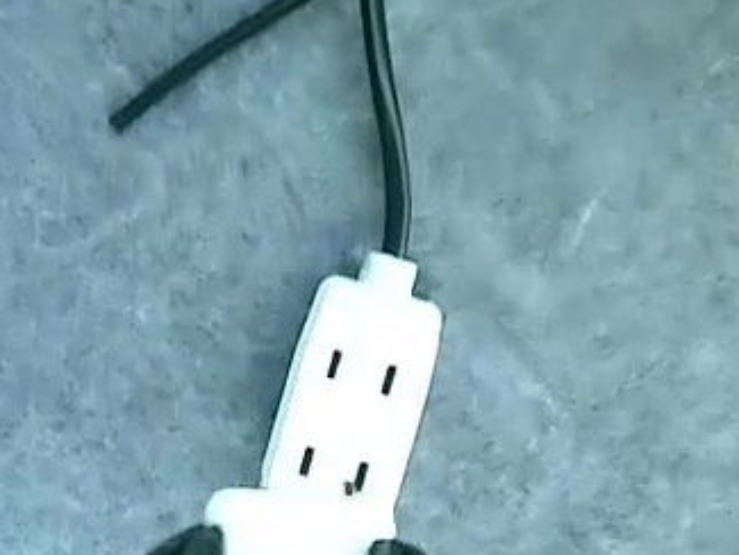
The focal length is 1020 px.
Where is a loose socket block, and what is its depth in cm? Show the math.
Location: (358, 390)
Opposite edges: (292, 361), (426, 398)
Apparent span = √((426 − 292)² + (398 − 361)²) = 139 px
Actual span ≈ 2.9 cm
Depth = focal length × actual span / apparent span = 1020 × 2.9 / 139 = 21.3 cm
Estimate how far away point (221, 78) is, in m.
0.223
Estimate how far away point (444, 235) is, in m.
0.230
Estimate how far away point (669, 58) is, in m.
0.230
